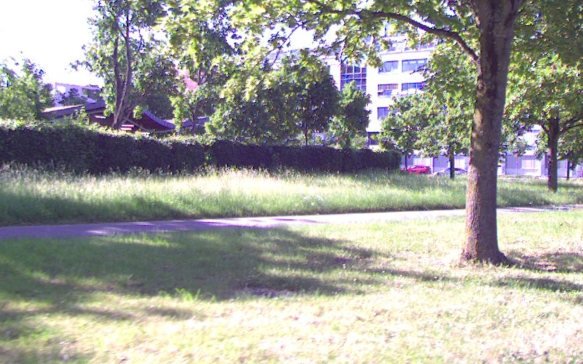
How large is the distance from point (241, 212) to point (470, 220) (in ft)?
25.6

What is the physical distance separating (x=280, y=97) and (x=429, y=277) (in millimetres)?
38388

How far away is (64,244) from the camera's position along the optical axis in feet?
32.8

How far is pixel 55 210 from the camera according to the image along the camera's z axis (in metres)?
14.0

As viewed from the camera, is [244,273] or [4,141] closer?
[244,273]

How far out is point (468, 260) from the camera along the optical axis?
9.89 m

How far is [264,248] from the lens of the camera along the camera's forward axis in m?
10.6

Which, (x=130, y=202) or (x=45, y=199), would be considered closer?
(x=45, y=199)

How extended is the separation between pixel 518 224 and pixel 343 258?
6982 mm

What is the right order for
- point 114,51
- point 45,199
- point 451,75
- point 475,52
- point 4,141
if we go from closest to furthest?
point 475,52, point 451,75, point 45,199, point 4,141, point 114,51

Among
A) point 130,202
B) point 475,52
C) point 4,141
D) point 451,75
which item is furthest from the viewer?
point 4,141

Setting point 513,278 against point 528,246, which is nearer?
point 513,278

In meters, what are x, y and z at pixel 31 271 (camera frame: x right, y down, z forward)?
(-3.12, 1.03, 8.24)

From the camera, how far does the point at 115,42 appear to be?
113ft

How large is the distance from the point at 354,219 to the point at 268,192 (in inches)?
169

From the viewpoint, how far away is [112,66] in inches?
1517

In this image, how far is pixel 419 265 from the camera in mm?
9629

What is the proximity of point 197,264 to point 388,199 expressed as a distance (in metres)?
12.4

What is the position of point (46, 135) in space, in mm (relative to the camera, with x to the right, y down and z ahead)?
(-9965, -1815, 27847)

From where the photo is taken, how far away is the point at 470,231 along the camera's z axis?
10.1m

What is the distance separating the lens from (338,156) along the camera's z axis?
1962 inches

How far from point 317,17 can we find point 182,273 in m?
5.20

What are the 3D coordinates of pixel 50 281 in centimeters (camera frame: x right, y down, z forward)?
(-274, 109, 784)
